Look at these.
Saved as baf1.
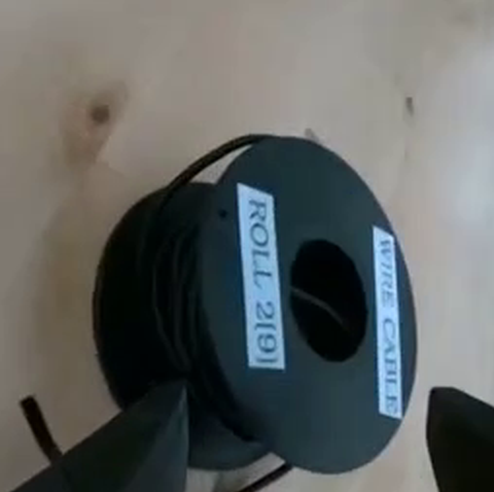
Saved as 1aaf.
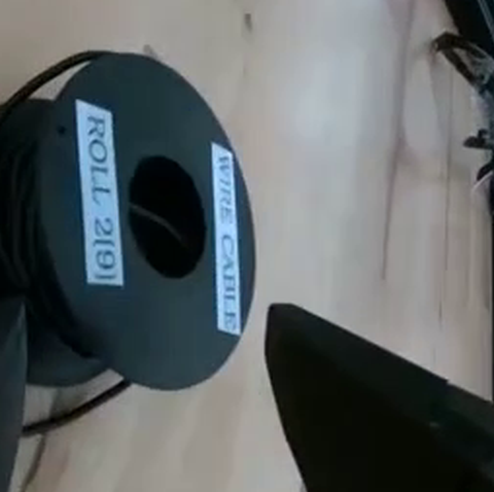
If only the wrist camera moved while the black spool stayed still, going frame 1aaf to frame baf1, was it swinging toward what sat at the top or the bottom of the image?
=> the top
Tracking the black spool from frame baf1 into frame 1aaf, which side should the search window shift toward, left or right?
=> left
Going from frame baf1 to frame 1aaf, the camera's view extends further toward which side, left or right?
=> right
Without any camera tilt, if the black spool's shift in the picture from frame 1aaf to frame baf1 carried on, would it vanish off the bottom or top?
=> bottom
